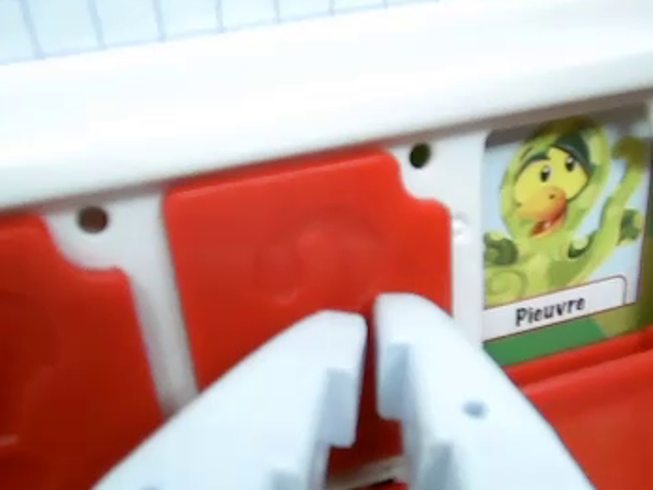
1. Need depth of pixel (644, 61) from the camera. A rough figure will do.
Roughly 6 cm from the viewpoint.
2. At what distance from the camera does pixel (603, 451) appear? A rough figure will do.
Pixel (603, 451) sits about 7 cm away.
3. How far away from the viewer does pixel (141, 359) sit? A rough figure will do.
Looks like 6 cm.
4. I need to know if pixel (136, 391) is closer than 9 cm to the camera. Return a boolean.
true
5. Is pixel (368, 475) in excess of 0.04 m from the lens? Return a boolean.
true
